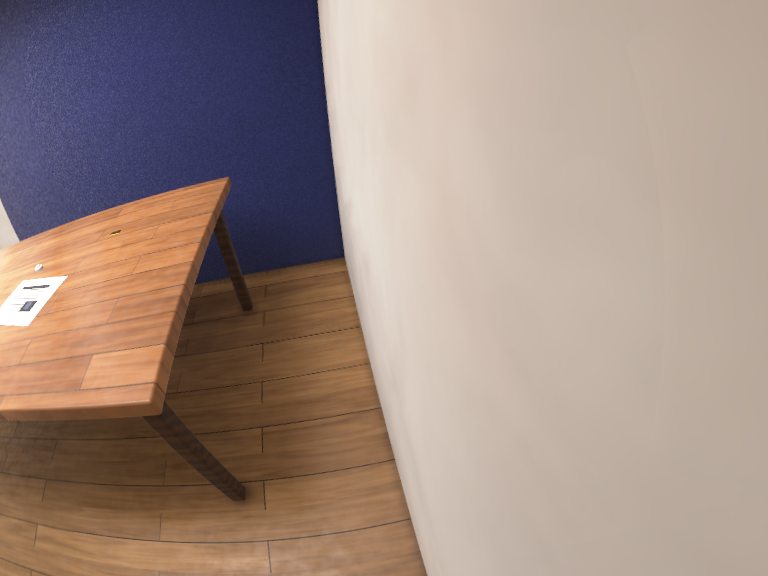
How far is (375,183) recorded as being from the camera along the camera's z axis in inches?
23.81

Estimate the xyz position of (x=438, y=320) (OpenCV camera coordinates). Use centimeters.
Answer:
(5.6, 3.3, 36.5)

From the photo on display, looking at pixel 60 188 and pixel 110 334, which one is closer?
pixel 110 334

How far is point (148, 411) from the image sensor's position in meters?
0.582

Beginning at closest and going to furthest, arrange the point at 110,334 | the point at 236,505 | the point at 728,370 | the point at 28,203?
1. the point at 728,370
2. the point at 110,334
3. the point at 236,505
4. the point at 28,203

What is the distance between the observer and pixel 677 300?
8.4cm

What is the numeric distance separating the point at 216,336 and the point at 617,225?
1919 millimetres

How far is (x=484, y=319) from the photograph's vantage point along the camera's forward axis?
0.804 ft

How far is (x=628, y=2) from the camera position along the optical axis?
6.7cm

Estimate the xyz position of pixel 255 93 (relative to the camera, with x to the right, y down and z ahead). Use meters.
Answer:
(-0.631, -0.955, 1.501)

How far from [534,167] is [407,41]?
0.223 metres

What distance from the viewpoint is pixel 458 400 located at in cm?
33.6

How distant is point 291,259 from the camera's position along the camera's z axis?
2144mm

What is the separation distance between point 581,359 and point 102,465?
1.827m

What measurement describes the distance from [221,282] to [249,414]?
1034 mm

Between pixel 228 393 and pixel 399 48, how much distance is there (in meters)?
1.534

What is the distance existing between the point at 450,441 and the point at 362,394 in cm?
110.7

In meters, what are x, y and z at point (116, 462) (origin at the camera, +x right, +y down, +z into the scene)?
(-1.179, 0.769, 1.134)

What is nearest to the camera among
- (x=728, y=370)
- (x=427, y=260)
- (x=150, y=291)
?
(x=728, y=370)

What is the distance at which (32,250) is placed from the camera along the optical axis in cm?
115.8

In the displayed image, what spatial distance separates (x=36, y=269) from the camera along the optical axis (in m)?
0.977

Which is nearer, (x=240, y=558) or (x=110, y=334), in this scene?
(x=110, y=334)

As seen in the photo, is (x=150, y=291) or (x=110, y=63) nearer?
(x=150, y=291)
